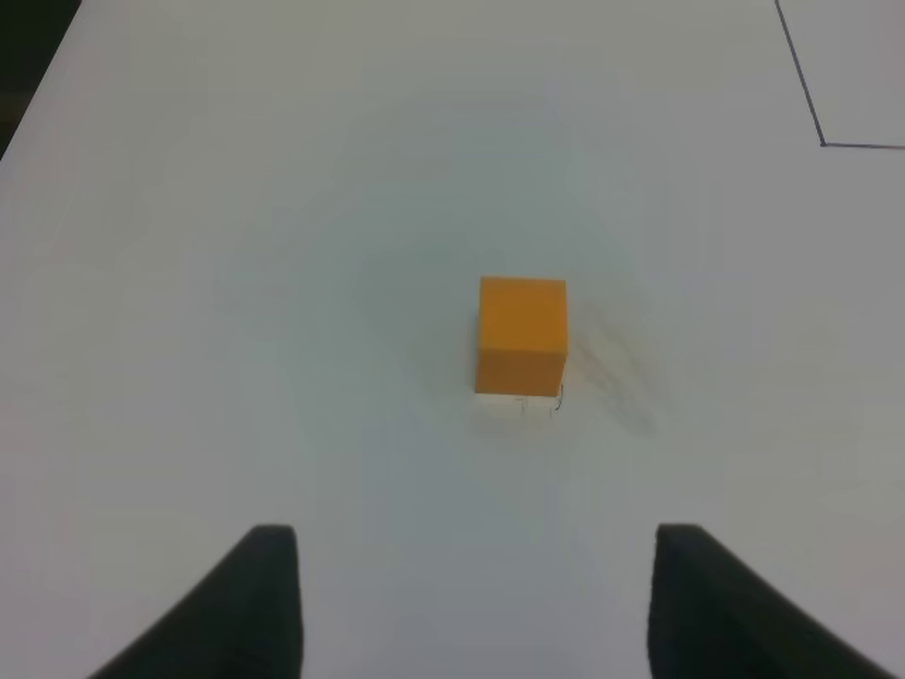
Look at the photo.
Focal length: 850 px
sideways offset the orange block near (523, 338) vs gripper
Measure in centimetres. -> right 2.5 centimetres
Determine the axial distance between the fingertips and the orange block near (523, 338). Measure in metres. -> 0.232 metres
